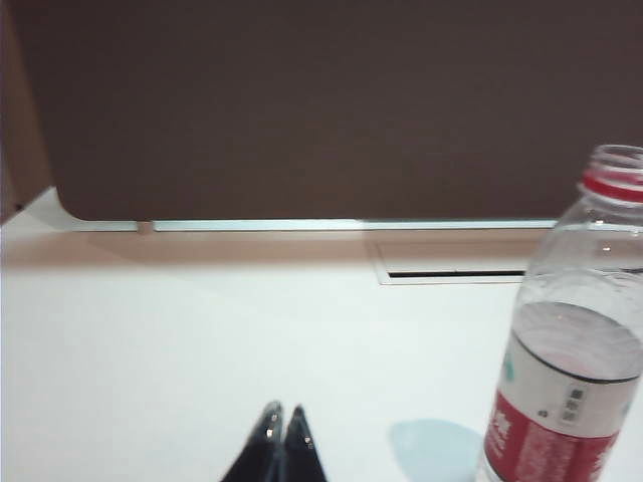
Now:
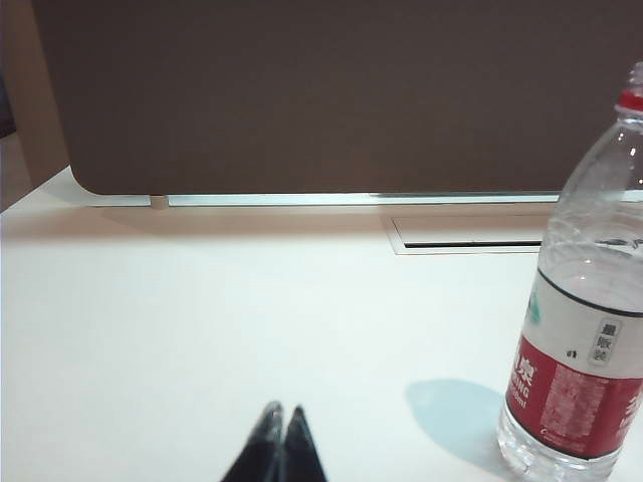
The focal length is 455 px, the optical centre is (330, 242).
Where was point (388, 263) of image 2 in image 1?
[372, 294]
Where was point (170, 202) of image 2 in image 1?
[156, 227]
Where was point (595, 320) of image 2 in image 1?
[564, 385]
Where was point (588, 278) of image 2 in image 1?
[557, 345]
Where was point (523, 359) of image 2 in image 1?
[499, 413]
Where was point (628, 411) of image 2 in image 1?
[596, 465]
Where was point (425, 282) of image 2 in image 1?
[408, 315]
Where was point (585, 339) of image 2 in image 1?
[555, 401]
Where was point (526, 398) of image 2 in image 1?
[502, 449]
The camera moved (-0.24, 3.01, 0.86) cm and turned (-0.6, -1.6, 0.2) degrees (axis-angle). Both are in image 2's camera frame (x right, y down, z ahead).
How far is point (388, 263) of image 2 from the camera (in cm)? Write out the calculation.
In image 1: (372, 294)
Lens distortion: small
With the camera's turn undone = (372, 294) rotated by (0.6, 1.6, -0.2) degrees = (385, 289)
Shift in y = 289 - 263 = 26 px
Pixels from centre = 289 - 242 = 47 px
Depth = (focal length * move down - pixels from centre * move ahead) / shift = (455 * 3.01 - 47 * 0.86) / 26 = (1369.55 - 40.42) / 26 = 1329.13 / 26 = 51.1 cm
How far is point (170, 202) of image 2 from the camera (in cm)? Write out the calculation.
In image 1: (156, 227)
Lens distortion: small
With the camera's turn undone = (156, 227) rotated by (0.6, 1.6, -0.2) degrees = (170, 223)
Shift in y = 223 - 202 = 21 px
Pixels from centre = 223 - 242 = -19 px
Depth = (focal length * move down - pixels from centre * move ahead) / shift = (455 * 3.01 - (-19) * 0.86) / 21 = (1369.55 - (-16.34)) / 21 = 1385.89 / 21 = 66.0 cm
